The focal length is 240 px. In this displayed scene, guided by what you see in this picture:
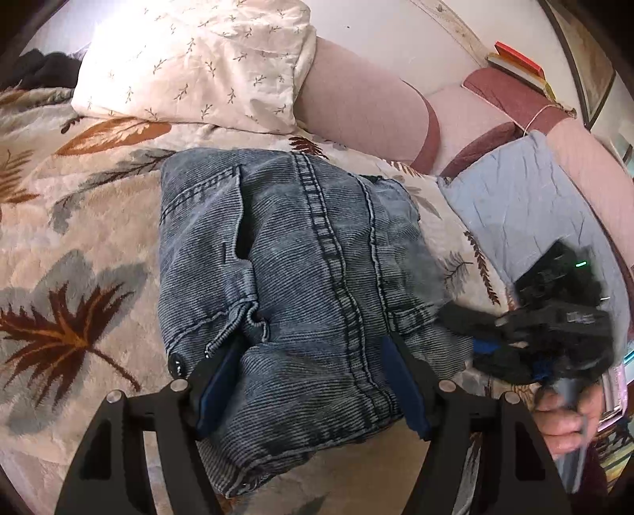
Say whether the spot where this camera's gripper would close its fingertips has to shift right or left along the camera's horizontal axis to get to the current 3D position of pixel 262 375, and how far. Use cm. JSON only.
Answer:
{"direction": "left", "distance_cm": 2.1}

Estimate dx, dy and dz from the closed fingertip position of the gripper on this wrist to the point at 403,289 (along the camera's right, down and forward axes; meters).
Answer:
(0.052, -0.026, 0.004)

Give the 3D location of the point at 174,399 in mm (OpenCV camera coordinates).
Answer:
(-47, 43, 65)

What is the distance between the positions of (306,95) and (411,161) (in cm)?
31.4

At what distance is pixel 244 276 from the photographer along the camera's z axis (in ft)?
0.381

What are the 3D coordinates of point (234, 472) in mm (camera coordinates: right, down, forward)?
(-32, 81, 72)

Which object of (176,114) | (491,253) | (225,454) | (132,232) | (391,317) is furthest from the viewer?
(491,253)

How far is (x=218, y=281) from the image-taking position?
0.381 feet

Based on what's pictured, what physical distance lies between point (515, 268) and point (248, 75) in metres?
0.629

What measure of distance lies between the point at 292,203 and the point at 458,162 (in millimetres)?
647

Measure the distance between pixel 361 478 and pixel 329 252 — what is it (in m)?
0.145

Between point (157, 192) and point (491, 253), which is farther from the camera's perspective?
point (491, 253)

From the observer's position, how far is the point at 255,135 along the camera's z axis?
1.024 ft

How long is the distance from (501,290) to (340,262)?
0.464 metres

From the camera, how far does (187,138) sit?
24.3cm

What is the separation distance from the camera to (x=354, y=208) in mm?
142

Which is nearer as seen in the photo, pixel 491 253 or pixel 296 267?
pixel 296 267

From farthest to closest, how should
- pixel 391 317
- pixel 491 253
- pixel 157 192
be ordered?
pixel 491 253
pixel 157 192
pixel 391 317

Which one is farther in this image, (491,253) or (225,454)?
(491,253)

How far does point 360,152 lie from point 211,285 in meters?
0.456

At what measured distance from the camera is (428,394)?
0.230ft

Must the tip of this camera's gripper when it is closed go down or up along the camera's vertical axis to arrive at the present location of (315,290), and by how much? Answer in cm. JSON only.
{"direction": "up", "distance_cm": 2.7}

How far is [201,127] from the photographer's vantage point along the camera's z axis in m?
0.266

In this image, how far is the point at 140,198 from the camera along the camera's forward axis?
0.167 metres

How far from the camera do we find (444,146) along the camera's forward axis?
0.566m

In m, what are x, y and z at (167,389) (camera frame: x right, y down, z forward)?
(-0.053, 0.042, 0.070)

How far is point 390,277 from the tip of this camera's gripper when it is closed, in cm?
5.4
